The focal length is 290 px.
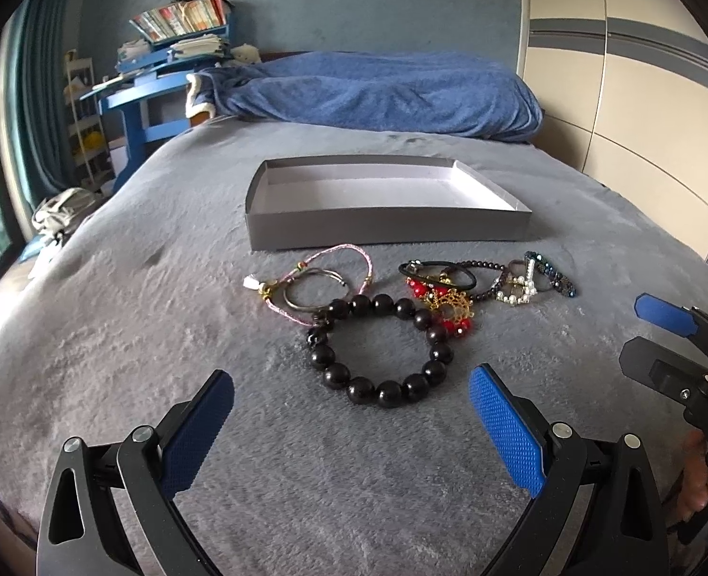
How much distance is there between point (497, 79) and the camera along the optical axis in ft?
2.74

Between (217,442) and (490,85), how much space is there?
4.157ft

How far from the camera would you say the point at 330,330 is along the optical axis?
0.18m

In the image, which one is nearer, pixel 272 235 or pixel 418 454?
pixel 418 454

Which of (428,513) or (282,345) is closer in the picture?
(428,513)

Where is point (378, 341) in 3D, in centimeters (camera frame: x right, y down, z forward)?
(1.5, 3.3, 17.6)

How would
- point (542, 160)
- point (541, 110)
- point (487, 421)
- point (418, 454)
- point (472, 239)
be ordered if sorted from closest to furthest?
point (487, 421) → point (418, 454) → point (472, 239) → point (542, 160) → point (541, 110)

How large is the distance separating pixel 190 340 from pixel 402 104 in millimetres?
1036

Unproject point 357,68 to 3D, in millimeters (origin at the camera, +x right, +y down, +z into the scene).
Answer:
(16, -909, 964)

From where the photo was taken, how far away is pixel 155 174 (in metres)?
0.42

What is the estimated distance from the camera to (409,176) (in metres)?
0.41

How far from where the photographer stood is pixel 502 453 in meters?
0.07

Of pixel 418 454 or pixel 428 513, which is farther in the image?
pixel 418 454

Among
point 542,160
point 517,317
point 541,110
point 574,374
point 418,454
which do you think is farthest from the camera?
point 541,110

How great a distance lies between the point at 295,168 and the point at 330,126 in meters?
0.60

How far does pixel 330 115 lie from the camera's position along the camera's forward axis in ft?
2.93

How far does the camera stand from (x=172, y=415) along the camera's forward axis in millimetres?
73

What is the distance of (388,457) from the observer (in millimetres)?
117

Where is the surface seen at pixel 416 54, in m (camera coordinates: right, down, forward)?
(0.292, -1.089, 1.026)

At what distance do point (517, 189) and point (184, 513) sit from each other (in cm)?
59.9

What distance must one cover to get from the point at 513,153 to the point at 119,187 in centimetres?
200.2

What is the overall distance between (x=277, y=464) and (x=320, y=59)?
4.521 feet

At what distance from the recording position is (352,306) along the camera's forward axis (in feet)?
0.61
